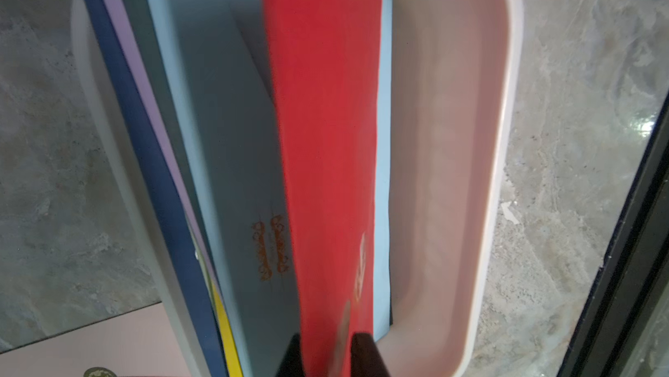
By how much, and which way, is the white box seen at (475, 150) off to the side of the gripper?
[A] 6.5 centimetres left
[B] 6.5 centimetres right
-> B
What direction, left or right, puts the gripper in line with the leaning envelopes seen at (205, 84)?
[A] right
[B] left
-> B
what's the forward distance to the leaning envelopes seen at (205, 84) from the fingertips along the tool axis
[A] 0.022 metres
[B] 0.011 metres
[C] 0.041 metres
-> C
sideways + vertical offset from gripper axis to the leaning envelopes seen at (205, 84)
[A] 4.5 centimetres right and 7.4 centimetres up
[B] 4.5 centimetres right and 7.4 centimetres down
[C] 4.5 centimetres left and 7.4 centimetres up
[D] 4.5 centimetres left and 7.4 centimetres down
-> C
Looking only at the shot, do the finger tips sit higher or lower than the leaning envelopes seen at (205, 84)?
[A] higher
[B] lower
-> B
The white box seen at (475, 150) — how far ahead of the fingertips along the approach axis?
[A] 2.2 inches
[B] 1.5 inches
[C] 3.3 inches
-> A
